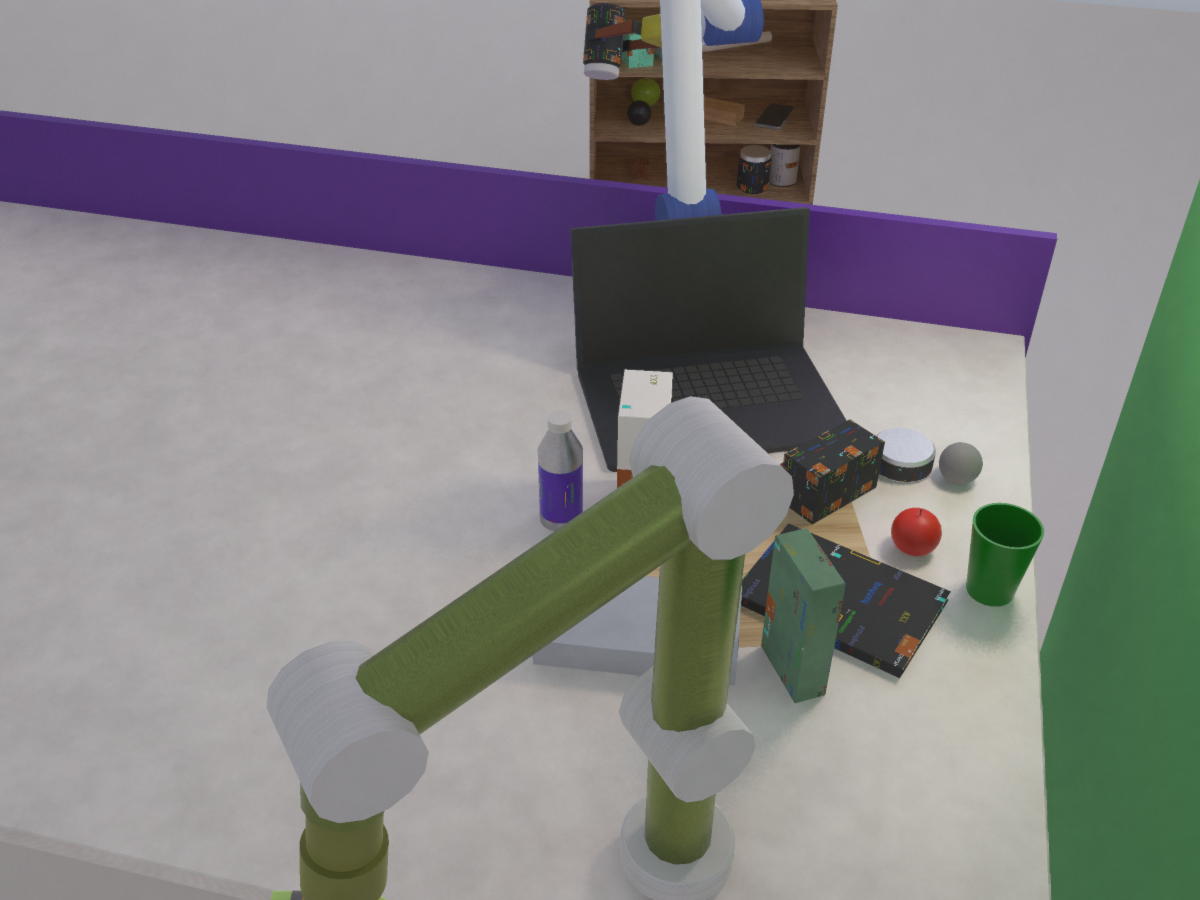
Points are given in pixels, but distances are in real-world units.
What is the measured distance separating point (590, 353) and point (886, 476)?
1.551ft

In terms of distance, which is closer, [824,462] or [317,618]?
[317,618]

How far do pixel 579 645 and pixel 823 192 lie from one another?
110.65 inches

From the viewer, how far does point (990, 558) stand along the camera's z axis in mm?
1419

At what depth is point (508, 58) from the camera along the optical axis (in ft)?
15.585

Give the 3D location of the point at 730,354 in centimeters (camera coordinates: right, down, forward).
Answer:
(19.9, -14.6, 186.9)

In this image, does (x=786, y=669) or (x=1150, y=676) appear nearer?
(x=786, y=669)

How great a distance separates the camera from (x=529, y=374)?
1.844m

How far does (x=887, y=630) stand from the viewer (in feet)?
4.650

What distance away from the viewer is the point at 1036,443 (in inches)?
112.97

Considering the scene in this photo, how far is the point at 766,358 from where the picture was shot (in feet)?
6.099

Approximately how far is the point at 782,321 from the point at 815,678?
692 mm

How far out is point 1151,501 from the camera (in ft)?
5.664

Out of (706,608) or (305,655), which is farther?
(706,608)

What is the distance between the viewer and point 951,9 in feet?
17.132

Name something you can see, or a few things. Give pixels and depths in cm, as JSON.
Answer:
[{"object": "cup", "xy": [998, 562], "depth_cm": 141.6}, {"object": "ball", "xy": [960, 463], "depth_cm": 161.2}]

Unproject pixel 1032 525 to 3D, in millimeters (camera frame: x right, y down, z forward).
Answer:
(510, 89, 1443)

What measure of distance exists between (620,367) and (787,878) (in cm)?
86.2
